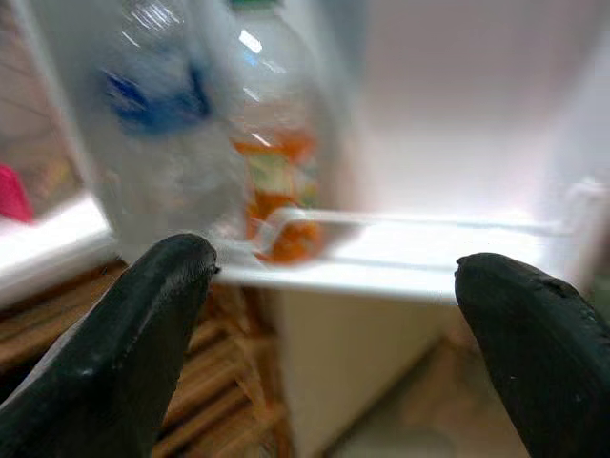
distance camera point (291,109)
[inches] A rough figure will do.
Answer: 9 in
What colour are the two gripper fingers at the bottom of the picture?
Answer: Black
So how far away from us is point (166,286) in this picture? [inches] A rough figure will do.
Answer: 3 in
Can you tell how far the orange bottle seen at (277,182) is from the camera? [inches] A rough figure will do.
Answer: 9 in
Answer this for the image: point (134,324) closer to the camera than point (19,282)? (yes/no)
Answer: Yes
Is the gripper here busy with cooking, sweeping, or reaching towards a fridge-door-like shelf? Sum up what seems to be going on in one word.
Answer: Reaching
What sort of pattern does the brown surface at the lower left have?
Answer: It has a slatted look, with brown strips running side by side and dark gaps between them.
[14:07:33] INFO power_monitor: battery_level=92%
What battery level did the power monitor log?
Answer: The power monitor logged a battery level of 92%.
